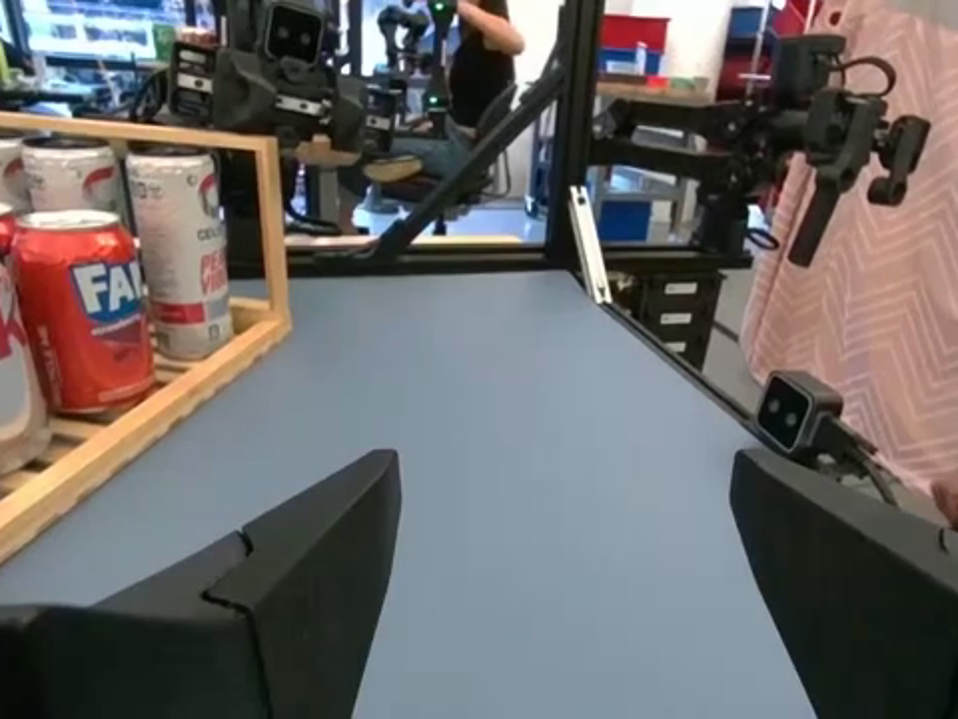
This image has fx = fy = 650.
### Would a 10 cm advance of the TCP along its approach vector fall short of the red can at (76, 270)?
Yes.

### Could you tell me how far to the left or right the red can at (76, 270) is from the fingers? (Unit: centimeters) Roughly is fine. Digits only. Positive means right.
-26

